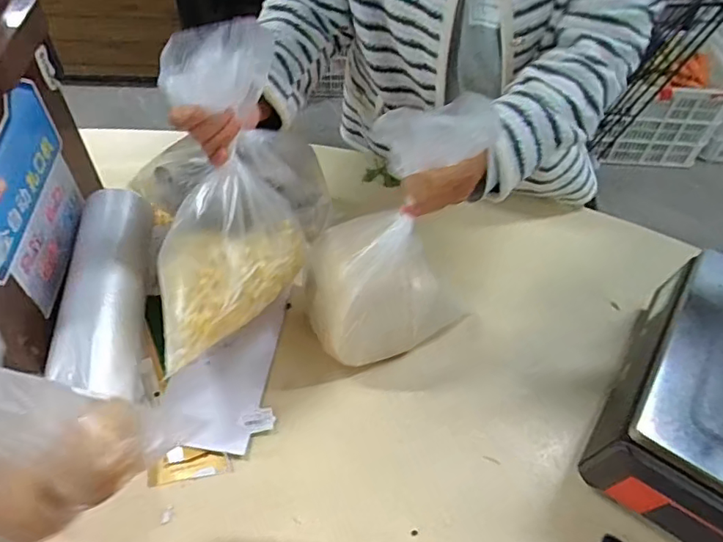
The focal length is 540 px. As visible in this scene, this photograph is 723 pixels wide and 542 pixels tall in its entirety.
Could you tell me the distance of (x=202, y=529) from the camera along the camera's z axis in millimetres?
588

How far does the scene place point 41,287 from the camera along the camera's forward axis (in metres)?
0.660

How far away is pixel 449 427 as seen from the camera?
663 mm

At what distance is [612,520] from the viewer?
2.010ft

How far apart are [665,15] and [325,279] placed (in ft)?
3.981

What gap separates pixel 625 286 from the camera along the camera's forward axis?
0.796m

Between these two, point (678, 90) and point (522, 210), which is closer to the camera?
point (522, 210)

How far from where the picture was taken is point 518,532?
601 mm

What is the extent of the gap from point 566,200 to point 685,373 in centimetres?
36.5

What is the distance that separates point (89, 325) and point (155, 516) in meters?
0.224

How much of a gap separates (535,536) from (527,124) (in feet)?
1.476

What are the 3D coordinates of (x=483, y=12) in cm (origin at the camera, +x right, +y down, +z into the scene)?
(14.8, -31.3, 65.6)

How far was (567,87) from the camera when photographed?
613 millimetres

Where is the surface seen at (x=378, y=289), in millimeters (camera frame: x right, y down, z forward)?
(20, 21, 621)

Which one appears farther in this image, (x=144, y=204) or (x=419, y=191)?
(x=144, y=204)

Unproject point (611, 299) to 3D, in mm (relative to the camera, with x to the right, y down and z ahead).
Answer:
(368, 42, 800)

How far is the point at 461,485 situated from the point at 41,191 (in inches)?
24.25

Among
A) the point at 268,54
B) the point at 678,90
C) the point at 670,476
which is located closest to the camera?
the point at 670,476

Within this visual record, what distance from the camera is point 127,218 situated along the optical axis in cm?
73.8

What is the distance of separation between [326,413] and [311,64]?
456 millimetres

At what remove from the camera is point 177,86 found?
550mm

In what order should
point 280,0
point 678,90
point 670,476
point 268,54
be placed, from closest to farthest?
point 670,476, point 268,54, point 280,0, point 678,90

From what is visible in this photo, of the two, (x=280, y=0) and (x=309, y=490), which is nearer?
(x=309, y=490)
